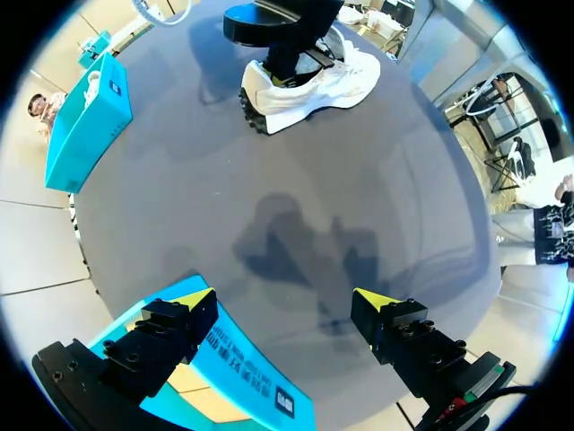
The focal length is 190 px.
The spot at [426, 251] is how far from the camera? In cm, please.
I'd say 28.3 centimeters.
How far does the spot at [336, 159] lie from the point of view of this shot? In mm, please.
292 millimeters.
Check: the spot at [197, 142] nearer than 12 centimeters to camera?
no
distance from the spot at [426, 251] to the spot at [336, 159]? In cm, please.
I get 24.3 centimeters.
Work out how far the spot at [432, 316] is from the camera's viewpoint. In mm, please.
It's about 276 millimeters away.
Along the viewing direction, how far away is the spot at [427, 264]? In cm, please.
The spot at [427, 264] sits about 28.2 centimeters away.
